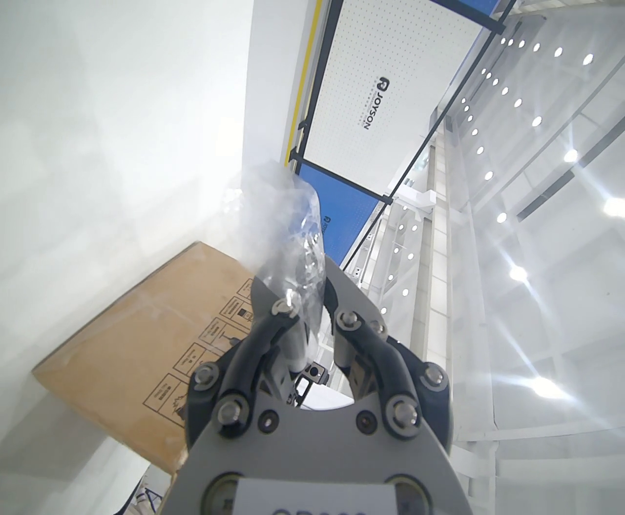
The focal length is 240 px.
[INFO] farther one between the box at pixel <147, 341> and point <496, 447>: point <496, 447>
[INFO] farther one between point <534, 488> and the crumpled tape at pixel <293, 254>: point <534, 488>
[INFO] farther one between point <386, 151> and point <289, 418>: point <386, 151>
